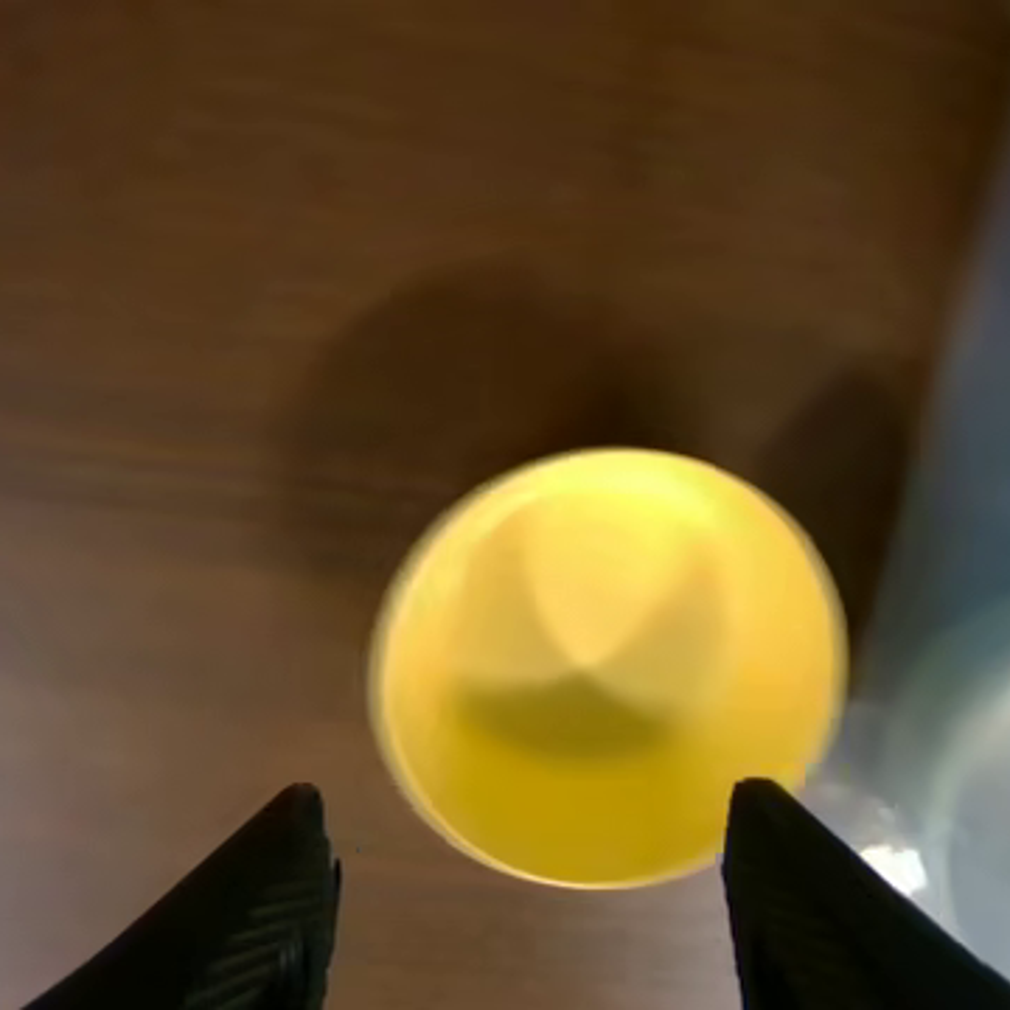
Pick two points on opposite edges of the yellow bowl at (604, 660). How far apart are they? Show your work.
Actual size ≈ 12.3 cm
Edges: (371, 669), (845, 669)
Apparent size = 845 − 371 = 474 px
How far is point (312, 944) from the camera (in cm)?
8.7
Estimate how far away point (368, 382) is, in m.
0.255
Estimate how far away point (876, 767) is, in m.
0.295
